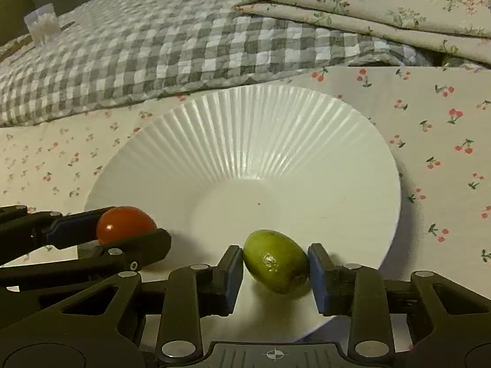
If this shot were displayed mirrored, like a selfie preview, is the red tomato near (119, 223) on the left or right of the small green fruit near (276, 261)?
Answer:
Right.
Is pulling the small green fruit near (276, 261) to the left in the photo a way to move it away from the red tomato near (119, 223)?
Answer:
No.
